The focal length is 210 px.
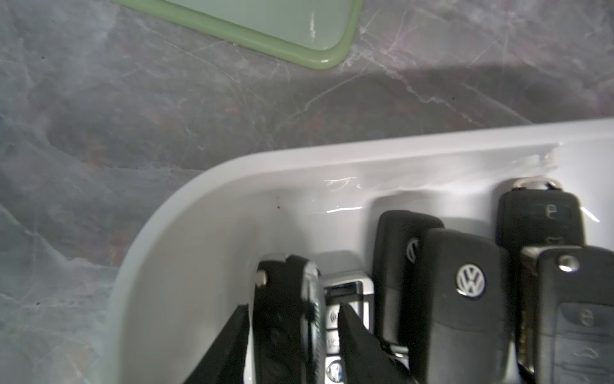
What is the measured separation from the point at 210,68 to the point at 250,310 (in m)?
0.134

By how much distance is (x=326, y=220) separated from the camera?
12.3cm

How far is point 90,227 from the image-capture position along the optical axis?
0.125m

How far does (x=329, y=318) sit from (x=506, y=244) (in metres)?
0.095

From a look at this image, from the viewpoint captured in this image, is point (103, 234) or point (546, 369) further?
point (103, 234)

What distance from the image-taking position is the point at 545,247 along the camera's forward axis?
3.79 inches

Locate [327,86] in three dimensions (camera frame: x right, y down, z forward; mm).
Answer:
(19, -63, 134)

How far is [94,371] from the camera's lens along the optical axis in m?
0.118

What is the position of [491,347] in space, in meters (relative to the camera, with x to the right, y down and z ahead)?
(0.081, 0.060, 0.089)

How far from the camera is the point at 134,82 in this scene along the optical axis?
0.133m

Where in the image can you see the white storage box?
(232, 167)

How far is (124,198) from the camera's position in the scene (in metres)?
0.127

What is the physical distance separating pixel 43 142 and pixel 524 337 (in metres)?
0.270

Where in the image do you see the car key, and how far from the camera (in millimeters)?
(282,300), 89 millimeters

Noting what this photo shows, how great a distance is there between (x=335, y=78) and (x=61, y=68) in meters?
0.172

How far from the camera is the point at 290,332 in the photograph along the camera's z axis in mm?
87

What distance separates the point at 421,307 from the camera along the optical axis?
0.307 feet

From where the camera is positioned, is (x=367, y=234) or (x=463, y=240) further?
(x=367, y=234)

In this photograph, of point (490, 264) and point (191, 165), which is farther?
point (191, 165)
